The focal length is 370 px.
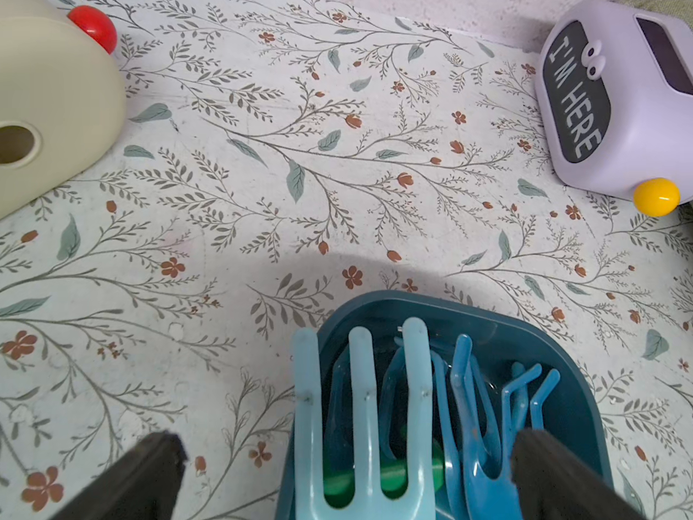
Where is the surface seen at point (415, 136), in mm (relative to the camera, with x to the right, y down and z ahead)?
(66, -111, 347)

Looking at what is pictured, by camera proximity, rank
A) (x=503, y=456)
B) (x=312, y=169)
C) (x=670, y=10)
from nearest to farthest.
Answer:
(x=503, y=456) < (x=312, y=169) < (x=670, y=10)

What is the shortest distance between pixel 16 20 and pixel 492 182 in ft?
1.137

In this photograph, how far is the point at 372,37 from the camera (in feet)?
1.305

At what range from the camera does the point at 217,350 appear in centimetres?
23.7

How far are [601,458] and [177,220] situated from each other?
28.9 centimetres

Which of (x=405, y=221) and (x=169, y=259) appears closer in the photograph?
(x=169, y=259)

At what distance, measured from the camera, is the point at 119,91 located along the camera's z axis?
0.801 feet

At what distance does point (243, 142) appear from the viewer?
30.5cm

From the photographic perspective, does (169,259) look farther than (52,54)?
Yes

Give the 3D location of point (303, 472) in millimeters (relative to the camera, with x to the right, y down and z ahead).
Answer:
(-18, 82, 158)

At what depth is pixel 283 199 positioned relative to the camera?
0.290 m

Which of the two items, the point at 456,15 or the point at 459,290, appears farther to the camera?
the point at 456,15

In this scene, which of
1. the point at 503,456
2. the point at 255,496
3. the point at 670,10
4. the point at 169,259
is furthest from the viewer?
the point at 670,10

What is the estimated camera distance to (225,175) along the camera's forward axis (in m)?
0.289

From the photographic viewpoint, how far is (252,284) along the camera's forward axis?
0.847ft

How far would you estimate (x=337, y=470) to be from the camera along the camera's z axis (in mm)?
175

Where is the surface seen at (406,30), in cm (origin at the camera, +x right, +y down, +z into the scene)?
(6.9, -24.9, 41.5)

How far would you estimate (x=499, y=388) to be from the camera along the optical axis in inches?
9.03

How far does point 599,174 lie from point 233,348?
0.323 meters

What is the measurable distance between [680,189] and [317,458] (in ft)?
1.167

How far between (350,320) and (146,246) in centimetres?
15.4

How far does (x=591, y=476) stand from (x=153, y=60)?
39.0 centimetres
